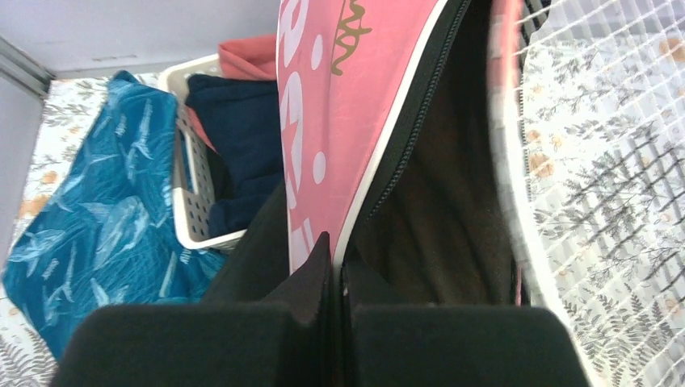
the surface at <5, 216> depth (from camera) ... 43.3cm
the surface at <578, 97> depth (from camera) ... 43.5cm
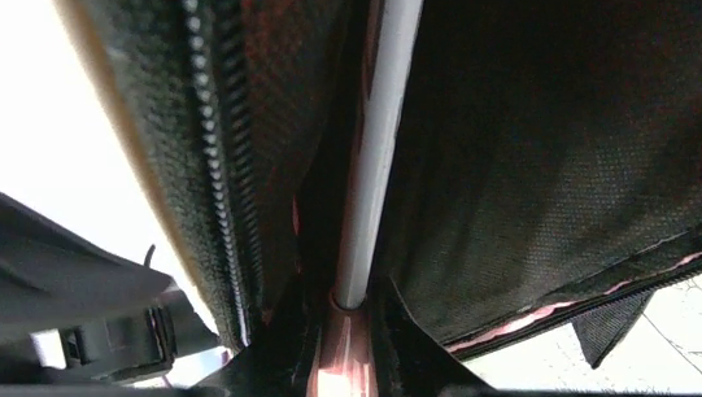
the surface at <260, 395> depth (from camera) ... 7.2cm
the surface at <644, 309> depth (from camera) ... 17.3cm
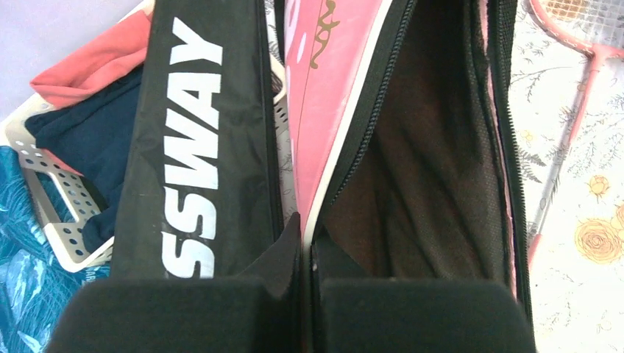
the surface at <191, 308> depth (from camera) ... 3.2cm
the surface at <117, 240> depth (from camera) ... 29.3cm
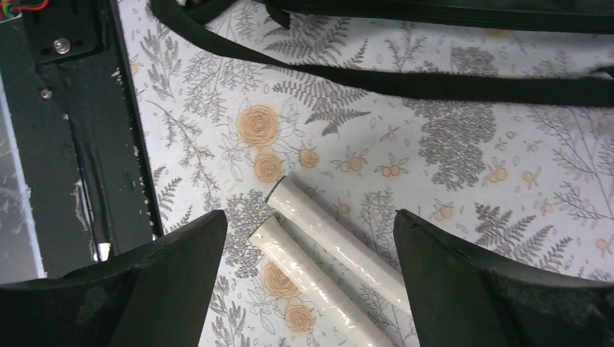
the surface at <436, 118> depth (from camera) ... 28.8cm
the surface at <221, 285> depth (from camera) ... 30.4cm
